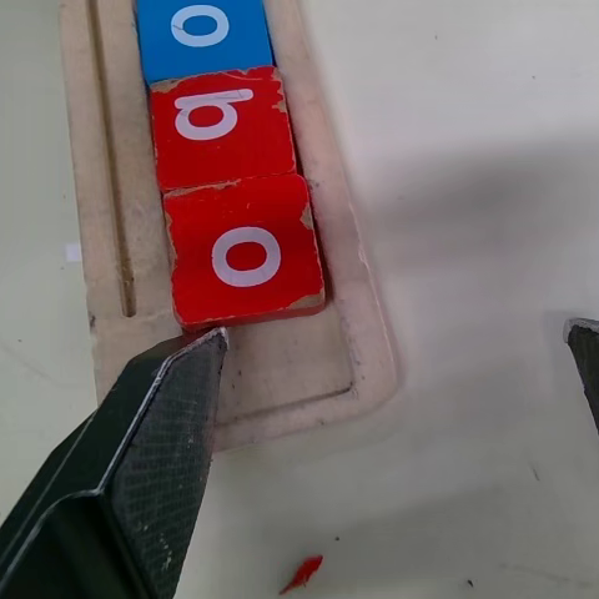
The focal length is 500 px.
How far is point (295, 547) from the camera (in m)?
0.101
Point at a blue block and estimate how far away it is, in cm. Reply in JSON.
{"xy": [202, 36], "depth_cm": 12.3}
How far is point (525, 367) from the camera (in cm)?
11.3
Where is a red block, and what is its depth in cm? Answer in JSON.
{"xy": [220, 124], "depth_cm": 11.5}
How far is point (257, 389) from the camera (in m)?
0.106
